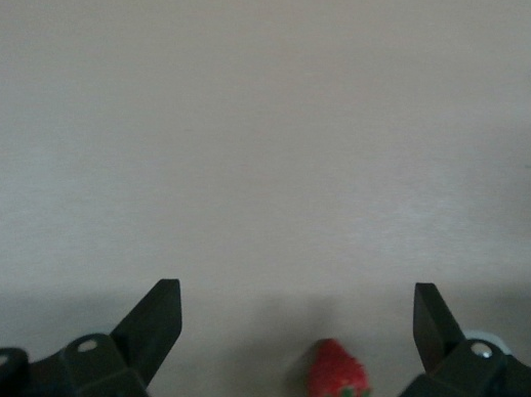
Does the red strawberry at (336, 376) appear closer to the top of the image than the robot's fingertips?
No
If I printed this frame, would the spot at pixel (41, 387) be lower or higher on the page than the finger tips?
Lower
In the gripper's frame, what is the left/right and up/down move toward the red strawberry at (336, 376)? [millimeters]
Right: 17 mm, then down: 42 mm
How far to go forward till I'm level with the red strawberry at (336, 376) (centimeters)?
1.6 cm
